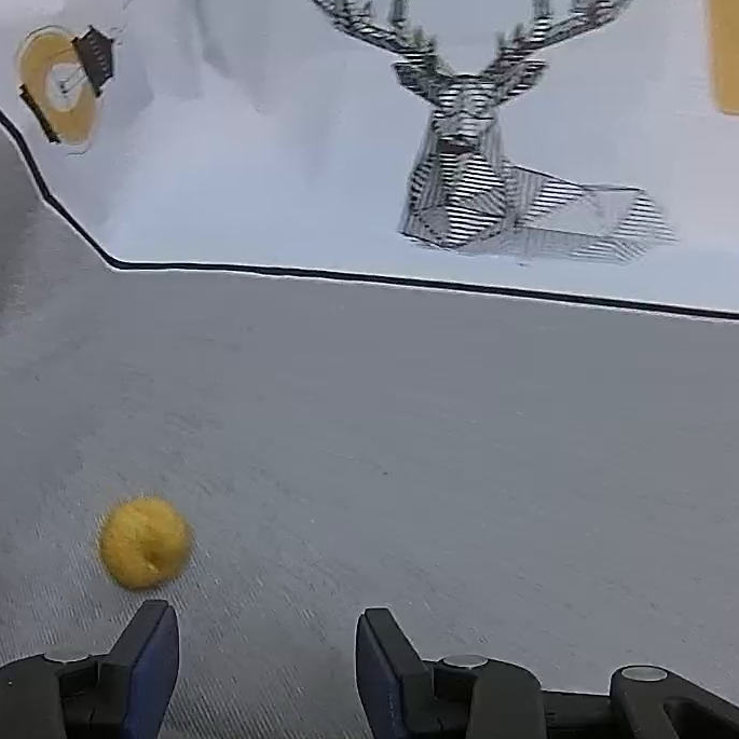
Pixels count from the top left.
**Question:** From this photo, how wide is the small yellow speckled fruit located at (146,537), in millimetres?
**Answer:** 28 mm.

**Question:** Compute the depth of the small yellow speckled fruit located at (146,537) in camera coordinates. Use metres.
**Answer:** 0.234 m.

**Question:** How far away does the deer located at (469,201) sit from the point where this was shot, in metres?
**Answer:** 0.359 m.

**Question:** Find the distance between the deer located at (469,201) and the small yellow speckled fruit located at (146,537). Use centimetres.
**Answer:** 22.8 cm.

